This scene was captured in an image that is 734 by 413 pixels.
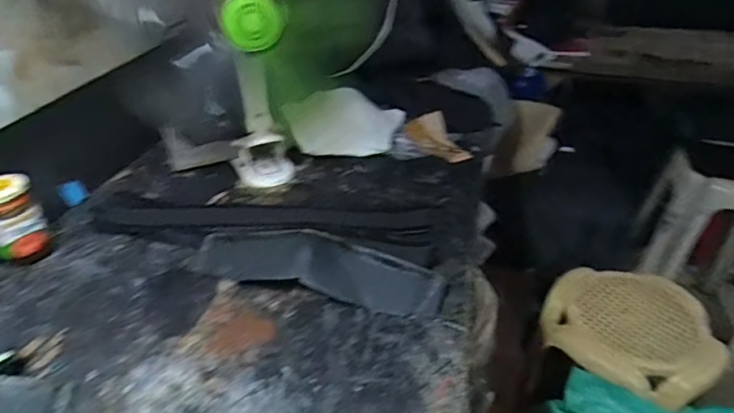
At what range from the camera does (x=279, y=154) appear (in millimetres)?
897

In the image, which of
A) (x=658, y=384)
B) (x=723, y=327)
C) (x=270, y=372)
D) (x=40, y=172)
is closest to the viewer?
(x=270, y=372)

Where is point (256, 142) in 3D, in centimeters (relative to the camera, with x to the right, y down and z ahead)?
(-18.4, -10.6, 83.8)

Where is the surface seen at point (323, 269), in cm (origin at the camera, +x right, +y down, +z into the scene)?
(-5.4, 7.9, 63.2)

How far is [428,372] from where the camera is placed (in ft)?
1.75

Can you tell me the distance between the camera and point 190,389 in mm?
519

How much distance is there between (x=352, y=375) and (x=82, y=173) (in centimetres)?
57.1

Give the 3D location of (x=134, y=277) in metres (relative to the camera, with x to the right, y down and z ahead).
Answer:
(-0.307, 0.094, 0.667)

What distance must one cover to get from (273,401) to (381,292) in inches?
7.14

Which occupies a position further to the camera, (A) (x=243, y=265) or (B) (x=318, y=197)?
(B) (x=318, y=197)

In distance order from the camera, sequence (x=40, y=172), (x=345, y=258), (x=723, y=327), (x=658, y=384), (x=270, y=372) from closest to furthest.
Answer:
(x=270, y=372) → (x=345, y=258) → (x=40, y=172) → (x=658, y=384) → (x=723, y=327)

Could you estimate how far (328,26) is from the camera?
0.88m

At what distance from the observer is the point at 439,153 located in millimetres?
926

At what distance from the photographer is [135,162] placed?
885 mm

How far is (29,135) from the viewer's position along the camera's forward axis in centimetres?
73.4

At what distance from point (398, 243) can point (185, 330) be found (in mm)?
292

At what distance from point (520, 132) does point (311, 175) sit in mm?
637

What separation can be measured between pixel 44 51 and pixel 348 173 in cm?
49.3

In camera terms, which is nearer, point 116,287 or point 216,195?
point 116,287

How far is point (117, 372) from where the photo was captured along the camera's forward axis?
53.8cm

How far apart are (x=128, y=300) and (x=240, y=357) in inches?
7.21

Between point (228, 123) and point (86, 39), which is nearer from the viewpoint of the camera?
point (86, 39)

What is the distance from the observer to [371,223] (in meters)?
0.74
